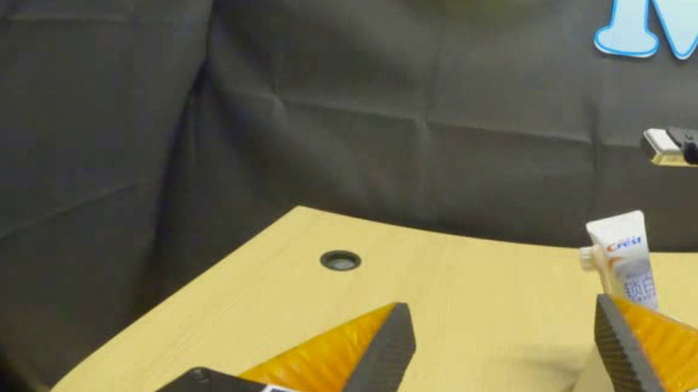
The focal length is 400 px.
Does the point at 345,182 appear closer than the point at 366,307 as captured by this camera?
No

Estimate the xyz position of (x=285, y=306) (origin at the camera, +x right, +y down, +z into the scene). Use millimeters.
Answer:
(-88, 153, 467)

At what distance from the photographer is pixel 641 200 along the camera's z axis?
2.014ft

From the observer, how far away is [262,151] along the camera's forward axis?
36.08 inches

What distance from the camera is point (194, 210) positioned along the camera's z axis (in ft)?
3.453

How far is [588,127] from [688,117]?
21.9 cm

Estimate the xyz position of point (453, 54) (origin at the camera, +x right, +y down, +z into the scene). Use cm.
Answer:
(19.4, -31.5, 69.6)

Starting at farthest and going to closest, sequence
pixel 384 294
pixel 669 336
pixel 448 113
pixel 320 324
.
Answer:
pixel 448 113 > pixel 384 294 > pixel 320 324 > pixel 669 336

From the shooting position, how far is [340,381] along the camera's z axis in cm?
10.6

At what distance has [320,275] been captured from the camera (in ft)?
1.793

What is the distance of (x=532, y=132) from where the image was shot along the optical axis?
0.677 metres

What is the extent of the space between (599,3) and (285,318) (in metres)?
0.809

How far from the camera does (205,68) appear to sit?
3.007ft

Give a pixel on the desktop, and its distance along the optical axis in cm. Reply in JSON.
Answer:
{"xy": [468, 313], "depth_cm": 46.1}

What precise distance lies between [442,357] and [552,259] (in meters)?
0.325

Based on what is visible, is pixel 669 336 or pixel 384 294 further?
pixel 384 294

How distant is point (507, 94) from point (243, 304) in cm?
61.7

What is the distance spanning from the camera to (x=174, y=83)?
0.853 m
